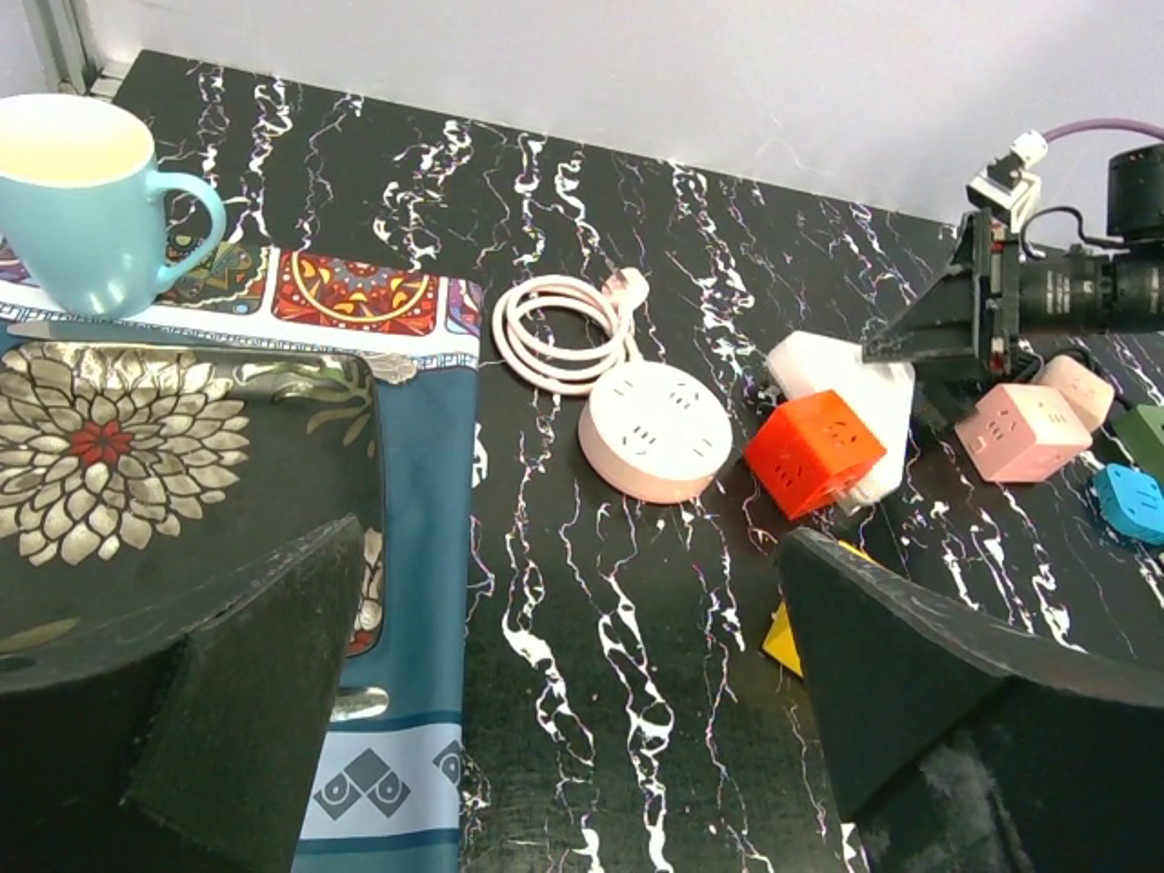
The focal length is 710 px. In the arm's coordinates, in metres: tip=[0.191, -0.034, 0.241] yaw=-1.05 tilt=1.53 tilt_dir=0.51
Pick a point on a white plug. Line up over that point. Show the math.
White plug: at (652, 428)
Going straight down, the gripper lands at: (447, 778)
Gap right in the picture ≈ 0.104 m
Gap up in the picture ≈ 0.217 m
Picture right, in the arm's axes = (cos(yaw), sin(yaw)) = (cos(-1.05), sin(-1.05)) = (0.498, -0.867)
Picture up, in the arm's axes = (-sin(yaw), cos(yaw)) = (0.867, 0.498)
Move = gap right × picture right + gap up × picture up = 0.104 × (0.498, -0.867) + 0.217 × (0.867, 0.498) = (0.240, 0.018) m
Goal = tip + move = (0.191, -0.034) + (0.240, 0.018) = (0.431, -0.016) m
Length of the move = √(0.240² + 0.018²) = 0.241 m
Lined up to begin with (within 0.02 m)? 0.241 ≥ 0.02, so no
